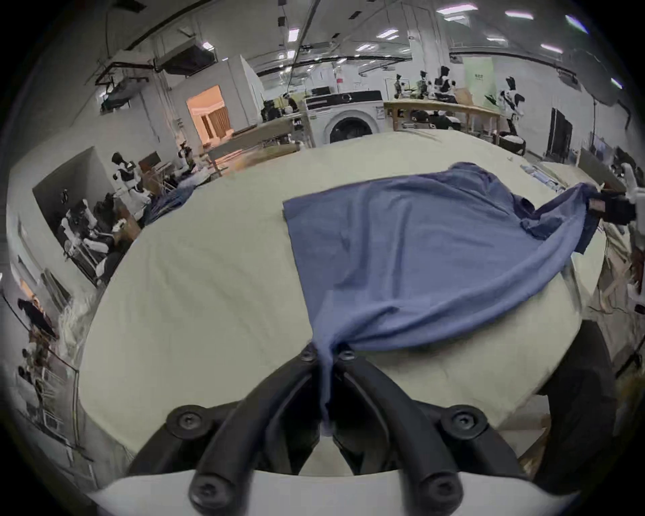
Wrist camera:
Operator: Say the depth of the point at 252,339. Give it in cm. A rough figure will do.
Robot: The depth is 23 centimetres.
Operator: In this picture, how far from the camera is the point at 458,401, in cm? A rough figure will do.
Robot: 13 centimetres from the camera.
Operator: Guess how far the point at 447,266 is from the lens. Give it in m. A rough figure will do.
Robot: Looks like 0.24 metres.
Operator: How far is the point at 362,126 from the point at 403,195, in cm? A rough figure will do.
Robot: Just about 123 centimetres.
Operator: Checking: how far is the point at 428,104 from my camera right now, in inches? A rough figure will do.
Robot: 41 inches from the camera.
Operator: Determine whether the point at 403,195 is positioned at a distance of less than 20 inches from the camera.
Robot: Yes
